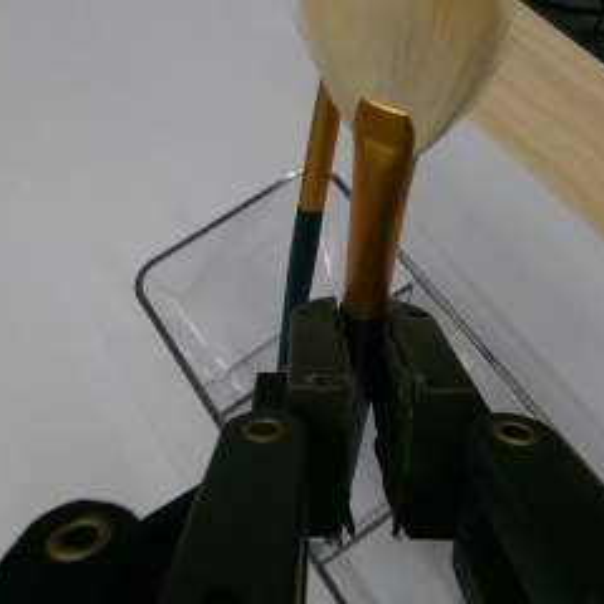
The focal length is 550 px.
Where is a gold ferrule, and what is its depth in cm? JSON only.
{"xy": [386, 162], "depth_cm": 8.1}
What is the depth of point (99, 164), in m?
0.278
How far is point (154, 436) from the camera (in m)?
0.225
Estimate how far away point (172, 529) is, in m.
0.065
